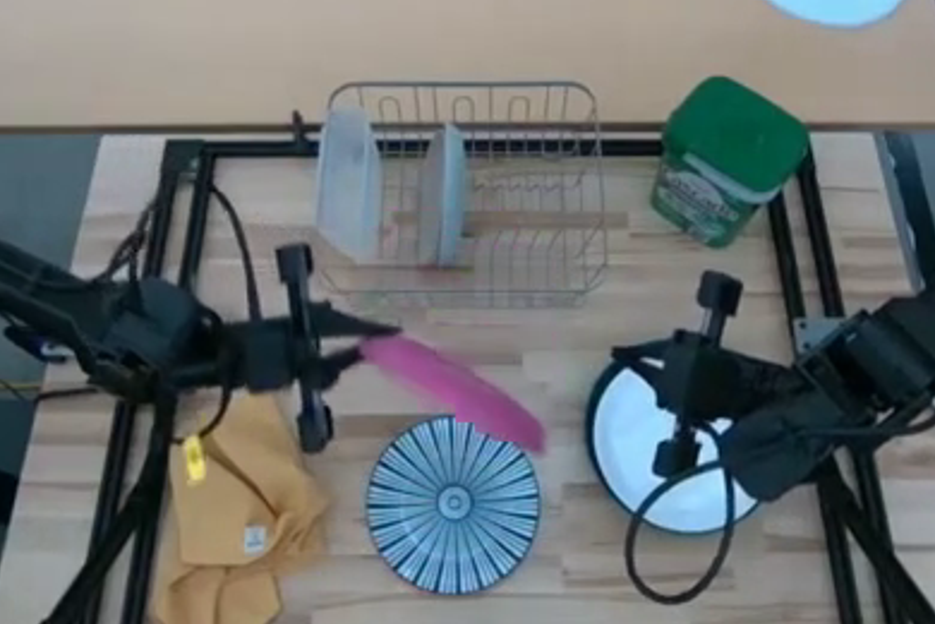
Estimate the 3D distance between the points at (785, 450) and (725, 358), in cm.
9.5
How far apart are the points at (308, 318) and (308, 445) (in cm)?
10.8
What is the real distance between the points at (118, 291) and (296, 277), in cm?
13.7
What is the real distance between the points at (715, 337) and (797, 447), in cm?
15.3
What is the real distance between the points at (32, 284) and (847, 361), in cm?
67.8
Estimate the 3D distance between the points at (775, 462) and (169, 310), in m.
0.46
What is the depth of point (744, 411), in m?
0.61
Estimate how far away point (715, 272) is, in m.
0.64
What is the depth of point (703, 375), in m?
0.59
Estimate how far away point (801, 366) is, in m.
0.56
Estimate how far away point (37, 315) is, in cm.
82.4
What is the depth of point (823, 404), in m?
0.54
